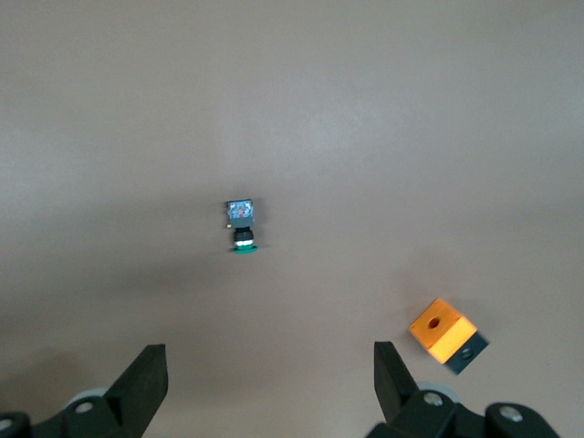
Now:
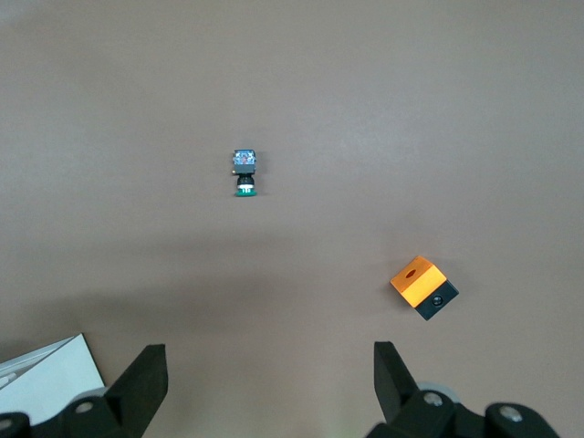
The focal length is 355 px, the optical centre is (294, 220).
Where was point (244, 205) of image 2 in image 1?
[242, 261]
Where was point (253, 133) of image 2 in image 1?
[246, 177]
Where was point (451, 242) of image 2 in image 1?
[471, 280]
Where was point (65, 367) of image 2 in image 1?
out of view
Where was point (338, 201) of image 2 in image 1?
[348, 247]
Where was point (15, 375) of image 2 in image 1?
out of view
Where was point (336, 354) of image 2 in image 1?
[354, 409]
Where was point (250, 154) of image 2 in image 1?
[247, 205]
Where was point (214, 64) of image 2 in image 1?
[194, 98]
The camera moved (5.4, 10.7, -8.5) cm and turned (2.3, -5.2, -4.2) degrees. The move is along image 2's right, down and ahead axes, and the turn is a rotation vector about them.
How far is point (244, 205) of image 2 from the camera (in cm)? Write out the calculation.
Match in image 1: (242, 261)
Lens distortion: small
With the camera's turn undone = (242, 261) rotated by (-2.3, 5.2, 4.2) degrees = (271, 272)
Shift in y = 272 − 205 = 67 px
Pixels from centre = 272 − 220 = 52 px
Depth = (focal length × move down − pixels from centre × move ahead) / shift = (355 × 10.7 − 52 × (-8.5)) / 67 = (3798.5 − (-442)) / 67 = 4240.5 / 67 = 63.3 cm
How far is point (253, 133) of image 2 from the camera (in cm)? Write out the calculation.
Match in image 1: (246, 177)
Lens distortion: small
With the camera's turn undone = (246, 177) rotated by (-2.3, 5.2, 4.2) degrees = (281, 189)
Shift in y = 189 − 133 = 56 px
Pixels from centre = 189 − 220 = -31 px
Depth = (focal length × move down − pixels from centre × move ahead) / shift = (355 × 10.7 − (-31) × (-8.5)) / 56 = (3798.5 − 263.5) / 56 = 3535 / 56 = 63.1 cm
